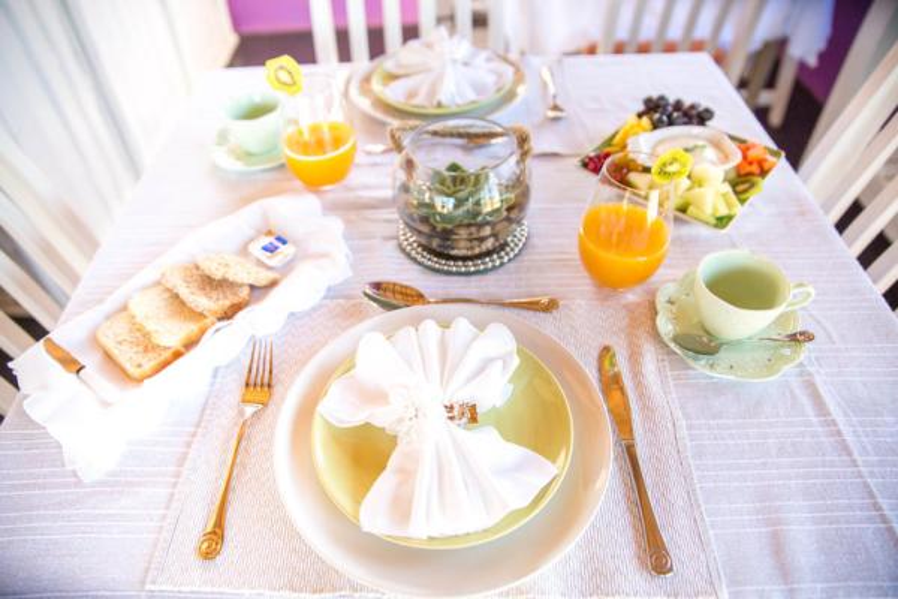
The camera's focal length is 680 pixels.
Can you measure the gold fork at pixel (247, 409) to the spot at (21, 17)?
approximately 87.4 cm
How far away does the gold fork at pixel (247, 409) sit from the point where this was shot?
approximately 53.9 cm
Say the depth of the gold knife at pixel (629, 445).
approximately 50.4 cm
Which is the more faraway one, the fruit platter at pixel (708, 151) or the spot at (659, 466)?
the fruit platter at pixel (708, 151)
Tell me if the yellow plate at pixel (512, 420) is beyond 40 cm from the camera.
yes
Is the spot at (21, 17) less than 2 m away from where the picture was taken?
yes
